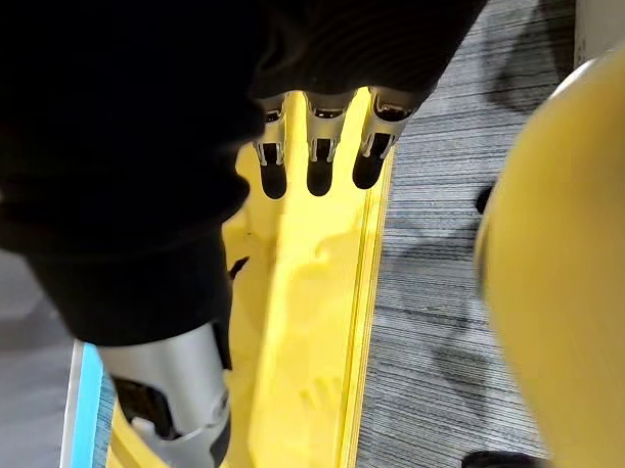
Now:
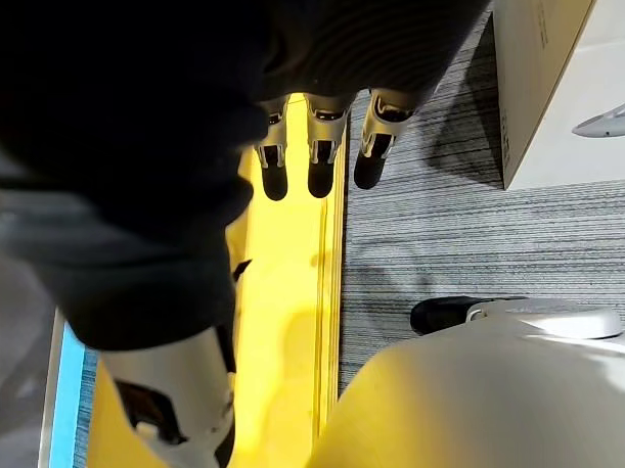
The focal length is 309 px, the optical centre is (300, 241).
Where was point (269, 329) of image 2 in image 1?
[307, 257]
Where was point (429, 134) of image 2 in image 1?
[492, 66]
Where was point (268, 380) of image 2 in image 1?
[302, 307]
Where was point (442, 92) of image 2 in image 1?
[511, 19]
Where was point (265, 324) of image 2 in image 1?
[303, 252]
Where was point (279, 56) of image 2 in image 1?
on the gripper
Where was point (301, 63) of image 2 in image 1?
on the gripper
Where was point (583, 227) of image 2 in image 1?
out of view
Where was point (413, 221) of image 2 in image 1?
[464, 162]
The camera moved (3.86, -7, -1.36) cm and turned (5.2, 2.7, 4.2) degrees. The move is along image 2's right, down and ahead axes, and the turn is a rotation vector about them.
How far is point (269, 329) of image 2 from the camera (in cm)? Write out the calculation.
Match in image 1: (307, 257)
Lens distortion: small
Without the rotation = (307, 257) rotated by (-5.2, -2.7, -4.2) degrees = (295, 285)
Disparity in y = 285 - 329 = -44 px
Pixels from centre = 285 - 241 = 44 px
Depth = (focal length · move down - pixels from centre · move ahead) / disparity = (309 · (-7) - 44 · (-1.36)) / (-44) = (-2163 - (-59.84)) / (-44) = -2103.16 / (-44) = 47.8 cm
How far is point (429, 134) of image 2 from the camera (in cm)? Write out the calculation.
Match in image 1: (492, 66)
Lens distortion: small
Without the rotation = (492, 66) rotated by (-5.2, -2.7, -4.2) degrees = (453, 93)
Disparity in y = 93 - 134 = -41 px
Pixels from centre = 93 - 241 = -148 px
Depth = (focal length · move down - pixels from centre · move ahead) / disparity = (309 · (-7) - (-148) · (-1.36)) / (-41) = (-2163 - 201.28) / (-41) = -2364.28 / (-41) = 57.7 cm
